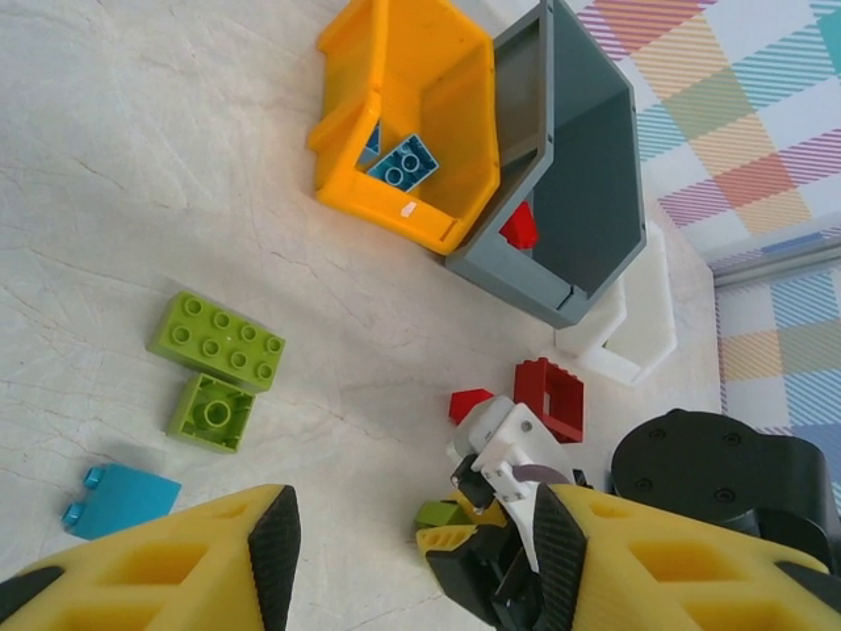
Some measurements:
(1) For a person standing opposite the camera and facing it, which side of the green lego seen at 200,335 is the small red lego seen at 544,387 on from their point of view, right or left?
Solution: Left
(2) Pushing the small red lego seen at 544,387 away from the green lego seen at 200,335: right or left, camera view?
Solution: Right
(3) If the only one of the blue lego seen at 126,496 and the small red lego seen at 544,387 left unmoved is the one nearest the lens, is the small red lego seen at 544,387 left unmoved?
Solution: No
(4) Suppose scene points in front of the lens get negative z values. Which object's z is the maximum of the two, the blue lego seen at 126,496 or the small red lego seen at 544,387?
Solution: The blue lego
